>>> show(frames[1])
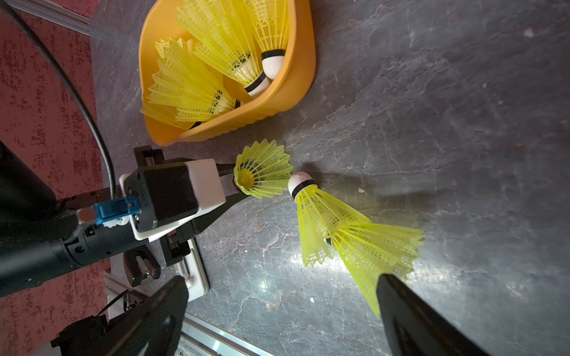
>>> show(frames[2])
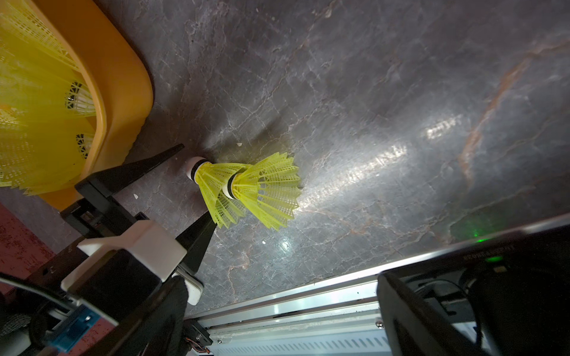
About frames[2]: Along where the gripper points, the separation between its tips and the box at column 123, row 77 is 12.9 cm.
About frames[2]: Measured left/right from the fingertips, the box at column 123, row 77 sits 14.1 cm to the left.
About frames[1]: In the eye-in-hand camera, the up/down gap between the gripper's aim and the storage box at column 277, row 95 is 6.8 cm up.
